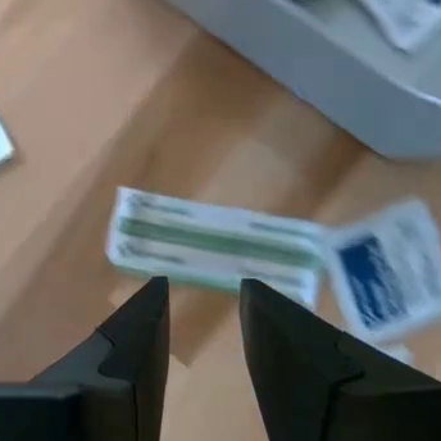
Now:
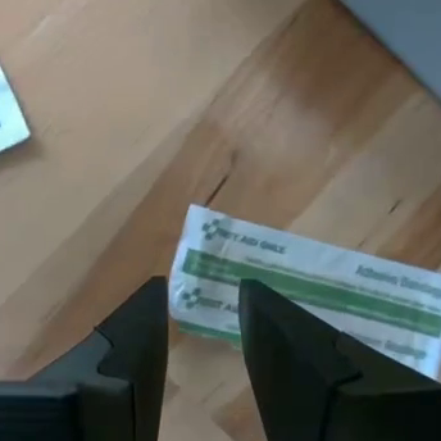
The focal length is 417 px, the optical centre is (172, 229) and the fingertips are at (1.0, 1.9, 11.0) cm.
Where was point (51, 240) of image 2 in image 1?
[33, 218]
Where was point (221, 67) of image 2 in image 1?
[136, 92]
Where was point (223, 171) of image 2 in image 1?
[144, 162]
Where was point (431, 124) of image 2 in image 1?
[296, 115]
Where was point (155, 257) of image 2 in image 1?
[101, 225]
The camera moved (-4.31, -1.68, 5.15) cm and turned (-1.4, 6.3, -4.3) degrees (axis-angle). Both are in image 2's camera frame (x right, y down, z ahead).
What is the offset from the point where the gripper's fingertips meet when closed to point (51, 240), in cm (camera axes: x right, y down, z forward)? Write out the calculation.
Match in image 1: (33, 218)
Lens distortion: small
Corrected for the turn = (33, 218) rotated by (1.4, -6.3, 4.3) degrees = (-19, 194)
Disparity in x = -19 - 51 = -70 px
Pixels from centre = -19 - 172 = -191 px
Depth = (focal length × move right - pixels from centre × move ahead) / disparity = (417 × (-4.31) - (-191) × 5.15) / (-70) = (-1797.27 - (-983.65)) / (-70) = -813.62 / (-70) = 11.6 cm
Right of the camera = (x - centre x) × depth / focal length = (51 - 172) × 11.6 / 417 = -3.4 cm
Down from the camera = (y - centre y) × depth / focal length = (240 - 229) × 11.6 / 417 = 0.3 cm
Offset = (right, down, depth) - fingertips = (-3.4, 0.3, 11.6) - (1.0, 1.9, 11.0) = (-4.4, -1.6, 0.6) cm
Would the fingertips close on that exact spot? maybe
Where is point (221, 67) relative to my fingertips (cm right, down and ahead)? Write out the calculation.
Match in image 1: (136, 92)
Lens distortion: small
Corrected for the turn = (136, 92) rotated by (1.4, -6.3, 4.3) degrees = (100, 74)
Disparity in x = 100 - 221 = -121 px
Pixels from centre = 100 - 172 = -72 px
Depth = (focal length × move right - pixels from centre × move ahead) / disparity = (417 × (-4.31) - (-72) × 5.15) / (-121) = (-1797.27 - (-370.8)) / (-121) = -1426.47 / (-121) = 11.8 cm
Right of the camera = (x - centre x) × depth / focal length = (221 - 172) × 11.8 / 417 = 1.4 cm
Down from the camera = (y - centre y) × depth / focal length = (67 - 229) × 11.8 / 417 = -4.6 cm
Offset = (right, down, depth) - fingertips = (1.4, -4.6, 11.8) - (1.0, 1.9, 11.0) = (0.4, -6.5, 0.8) cm
Would the fingertips close on that exact spot? no
